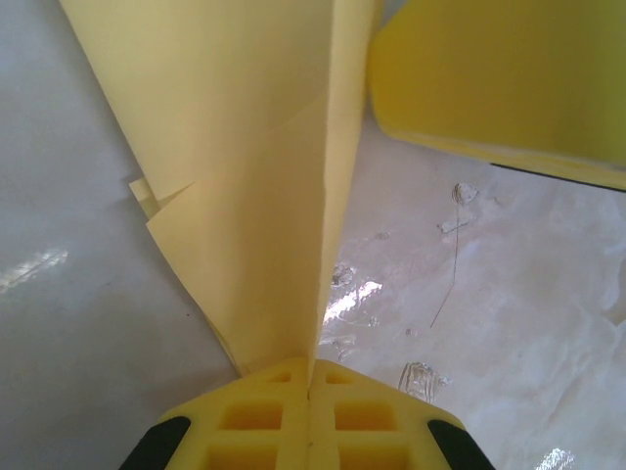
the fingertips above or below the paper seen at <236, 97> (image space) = Below
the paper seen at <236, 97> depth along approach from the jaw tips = 2.1 cm
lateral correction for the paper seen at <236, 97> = Left
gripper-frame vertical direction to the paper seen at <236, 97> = Up
